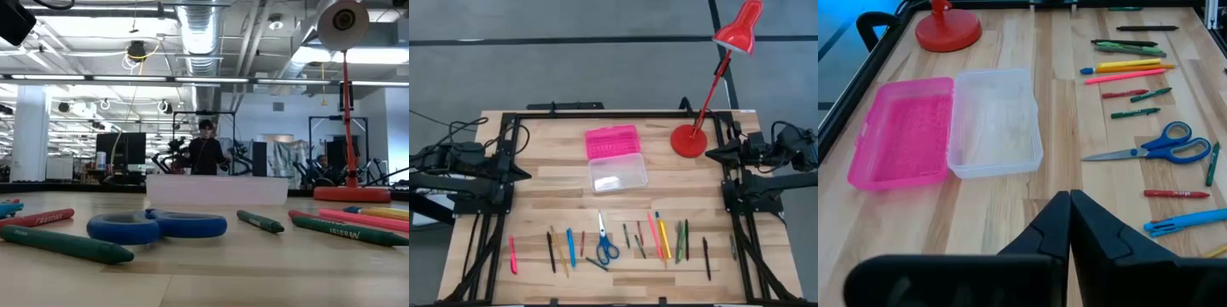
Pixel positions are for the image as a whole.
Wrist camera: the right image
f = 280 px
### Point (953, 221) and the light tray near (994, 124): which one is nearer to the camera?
point (953, 221)

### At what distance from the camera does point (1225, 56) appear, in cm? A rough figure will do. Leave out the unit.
54

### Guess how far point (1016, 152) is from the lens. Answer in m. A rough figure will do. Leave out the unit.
0.43

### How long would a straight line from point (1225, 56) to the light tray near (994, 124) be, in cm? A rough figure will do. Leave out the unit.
50

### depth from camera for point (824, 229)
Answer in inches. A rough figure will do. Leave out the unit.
15

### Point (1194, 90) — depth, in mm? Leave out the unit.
486

